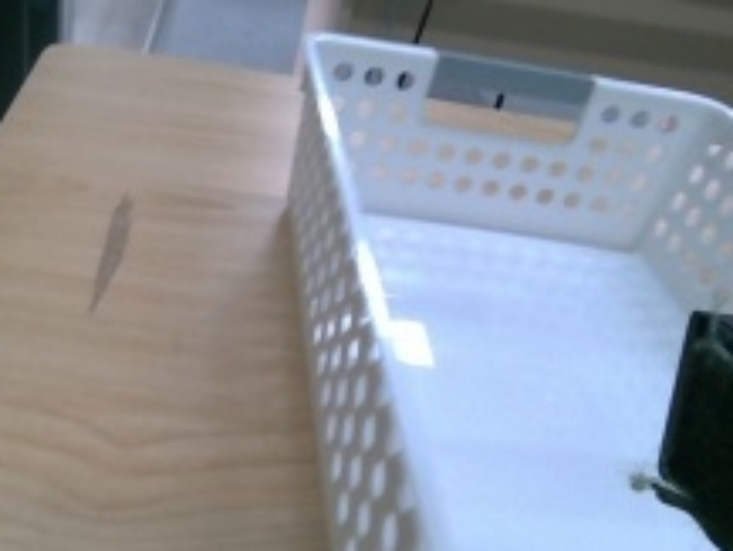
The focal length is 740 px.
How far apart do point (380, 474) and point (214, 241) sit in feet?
0.619

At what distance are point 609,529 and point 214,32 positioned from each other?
2.693 meters

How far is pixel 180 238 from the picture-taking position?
33.0 cm

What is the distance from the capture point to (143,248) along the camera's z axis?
0.316 meters

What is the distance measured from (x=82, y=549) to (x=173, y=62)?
1.271 feet

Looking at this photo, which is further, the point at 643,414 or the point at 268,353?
the point at 643,414

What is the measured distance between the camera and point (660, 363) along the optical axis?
344 millimetres

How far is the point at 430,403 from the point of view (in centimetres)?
28.0

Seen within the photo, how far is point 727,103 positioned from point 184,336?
5.930ft

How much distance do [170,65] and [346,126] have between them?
19.2 centimetres

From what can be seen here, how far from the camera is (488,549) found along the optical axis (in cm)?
23.1

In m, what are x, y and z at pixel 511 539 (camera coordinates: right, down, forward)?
(0.045, 0.083, 0.238)

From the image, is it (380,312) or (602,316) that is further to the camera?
(602,316)

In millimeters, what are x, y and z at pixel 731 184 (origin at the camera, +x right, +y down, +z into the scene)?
(165, -41, 376)

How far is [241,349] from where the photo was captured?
279 mm

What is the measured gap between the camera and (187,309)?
0.291 meters

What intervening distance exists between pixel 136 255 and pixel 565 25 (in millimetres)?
1535

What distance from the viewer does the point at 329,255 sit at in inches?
9.73

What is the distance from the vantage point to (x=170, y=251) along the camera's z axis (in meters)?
0.320

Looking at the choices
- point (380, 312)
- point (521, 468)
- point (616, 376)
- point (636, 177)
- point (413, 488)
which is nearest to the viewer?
point (413, 488)

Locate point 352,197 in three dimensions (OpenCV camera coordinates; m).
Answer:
(-0.005, -0.023, 0.225)

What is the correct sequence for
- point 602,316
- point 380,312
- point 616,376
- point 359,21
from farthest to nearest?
point 359,21 → point 602,316 → point 616,376 → point 380,312
